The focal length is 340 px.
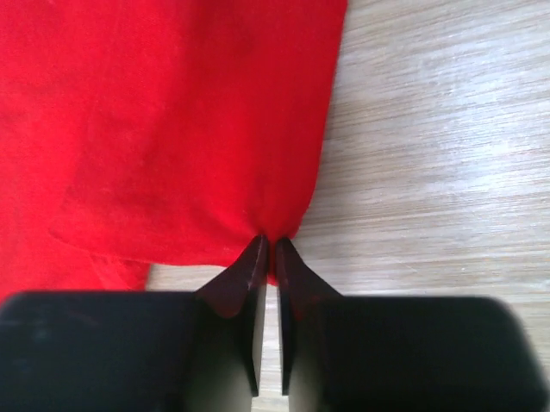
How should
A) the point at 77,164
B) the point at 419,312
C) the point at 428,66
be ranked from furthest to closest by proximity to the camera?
1. the point at 77,164
2. the point at 428,66
3. the point at 419,312

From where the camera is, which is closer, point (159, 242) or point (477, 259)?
point (477, 259)

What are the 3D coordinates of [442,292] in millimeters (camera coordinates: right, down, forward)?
(71, 37, 142)

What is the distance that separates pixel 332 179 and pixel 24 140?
0.150m

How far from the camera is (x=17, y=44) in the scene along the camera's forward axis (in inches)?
5.57

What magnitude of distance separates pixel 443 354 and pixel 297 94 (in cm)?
10.6

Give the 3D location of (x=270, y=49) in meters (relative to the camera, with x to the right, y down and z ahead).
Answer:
(-0.002, -0.055, 0.118)

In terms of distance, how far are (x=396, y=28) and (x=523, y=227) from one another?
8.5 cm

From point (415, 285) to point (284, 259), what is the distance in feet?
0.219

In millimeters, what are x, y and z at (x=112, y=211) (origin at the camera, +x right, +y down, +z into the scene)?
(-77, 3, 159)

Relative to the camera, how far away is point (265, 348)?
8.8 centimetres

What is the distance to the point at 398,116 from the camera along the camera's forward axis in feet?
0.386

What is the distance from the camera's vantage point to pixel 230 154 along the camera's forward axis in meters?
0.137

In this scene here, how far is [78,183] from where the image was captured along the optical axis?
0.531 feet

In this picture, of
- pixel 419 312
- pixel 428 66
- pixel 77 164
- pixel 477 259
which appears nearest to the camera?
pixel 419 312

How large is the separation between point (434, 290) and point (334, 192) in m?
0.060

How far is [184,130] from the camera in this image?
13.7cm

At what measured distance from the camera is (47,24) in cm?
13.4

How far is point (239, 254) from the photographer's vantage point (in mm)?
154

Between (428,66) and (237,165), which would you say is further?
(237,165)

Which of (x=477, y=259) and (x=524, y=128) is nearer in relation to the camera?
(x=524, y=128)

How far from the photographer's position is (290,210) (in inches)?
5.50

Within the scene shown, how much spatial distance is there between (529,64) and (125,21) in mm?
139
